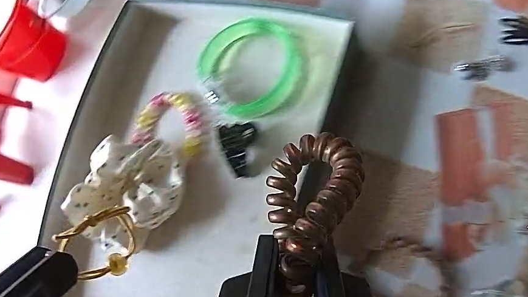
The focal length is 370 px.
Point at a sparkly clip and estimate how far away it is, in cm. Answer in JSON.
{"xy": [479, 68], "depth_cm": 21.9}
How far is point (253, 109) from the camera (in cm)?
24.6
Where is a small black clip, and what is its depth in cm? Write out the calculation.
Position in the image: (236, 137)
Edges: (237, 123), (242, 177)
Span in the image = √((242 − 237)² + (177 − 123)²) = 54 px
Physical span ≈ 3.6 cm
Distance = focal length × physical span ÷ span in the image = 370 × 3.6 ÷ 54 = 24.7 cm
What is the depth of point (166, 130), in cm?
28.0
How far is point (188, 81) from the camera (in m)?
0.28
